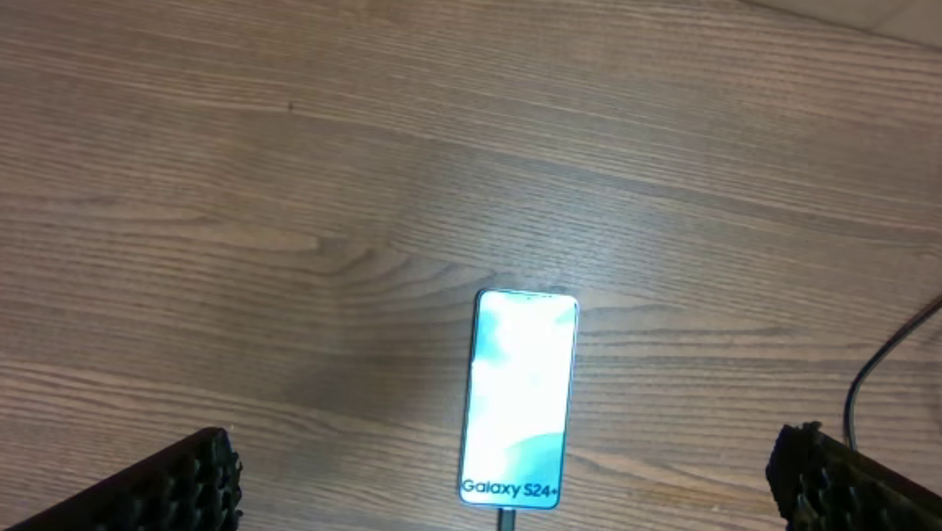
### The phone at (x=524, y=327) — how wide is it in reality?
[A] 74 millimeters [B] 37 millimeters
[A] 74 millimeters

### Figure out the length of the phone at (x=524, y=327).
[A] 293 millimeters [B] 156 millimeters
[B] 156 millimeters

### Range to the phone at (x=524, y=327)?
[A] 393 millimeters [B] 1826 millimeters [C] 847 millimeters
[A] 393 millimeters

